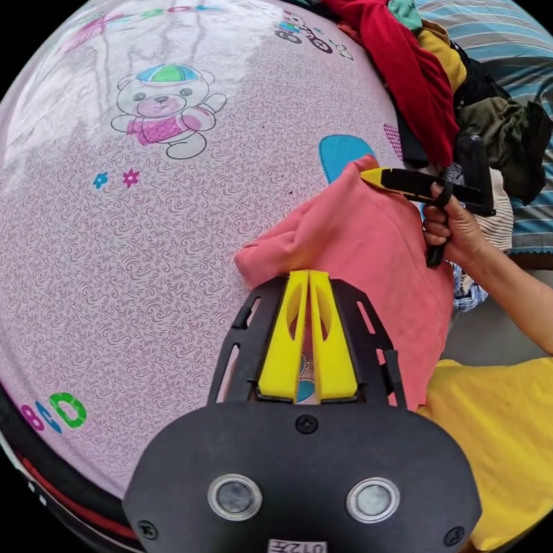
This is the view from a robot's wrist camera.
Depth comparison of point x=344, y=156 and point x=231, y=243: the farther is point x=344, y=156.
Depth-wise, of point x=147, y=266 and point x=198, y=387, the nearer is point x=147, y=266.
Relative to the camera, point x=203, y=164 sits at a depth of 16.2 centimetres.
